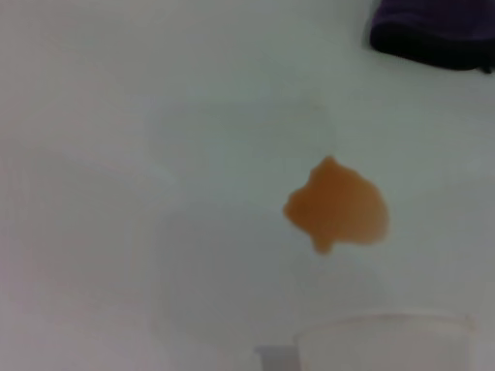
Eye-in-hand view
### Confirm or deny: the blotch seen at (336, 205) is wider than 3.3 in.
No

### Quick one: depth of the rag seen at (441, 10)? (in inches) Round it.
15

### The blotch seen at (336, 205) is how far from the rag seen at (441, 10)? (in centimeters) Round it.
16

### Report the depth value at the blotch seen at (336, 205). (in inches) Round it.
12

